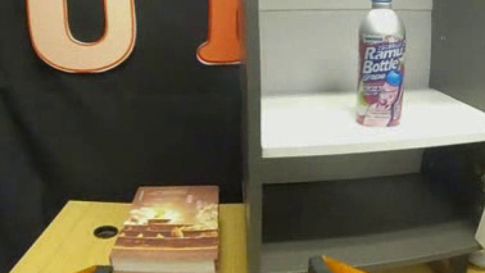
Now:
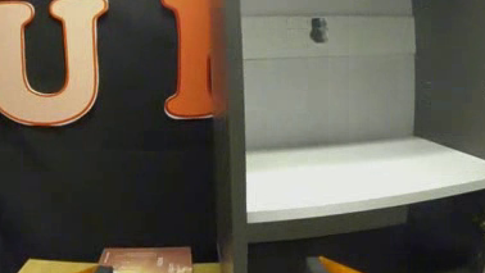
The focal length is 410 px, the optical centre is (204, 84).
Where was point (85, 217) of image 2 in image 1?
[122, 157]
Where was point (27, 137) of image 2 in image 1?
[69, 84]
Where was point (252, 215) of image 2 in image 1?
[267, 161]
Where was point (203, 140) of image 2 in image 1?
[231, 85]
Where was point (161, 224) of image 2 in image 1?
[192, 163]
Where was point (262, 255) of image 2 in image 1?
[276, 195]
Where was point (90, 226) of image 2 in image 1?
[127, 166]
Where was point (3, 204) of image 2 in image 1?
[46, 148]
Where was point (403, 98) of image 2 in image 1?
[419, 51]
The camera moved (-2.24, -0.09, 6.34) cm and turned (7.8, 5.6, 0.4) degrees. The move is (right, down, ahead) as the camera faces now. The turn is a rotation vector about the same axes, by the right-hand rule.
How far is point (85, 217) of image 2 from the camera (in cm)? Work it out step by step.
Same point in image 1: (122, 157)
Lens distortion: too large to triangulate
Depth by eye: about 87.0 cm
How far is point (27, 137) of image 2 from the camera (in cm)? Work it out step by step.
Same point in image 1: (69, 84)
Lens distortion: too large to triangulate
Depth by eye: about 85.3 cm
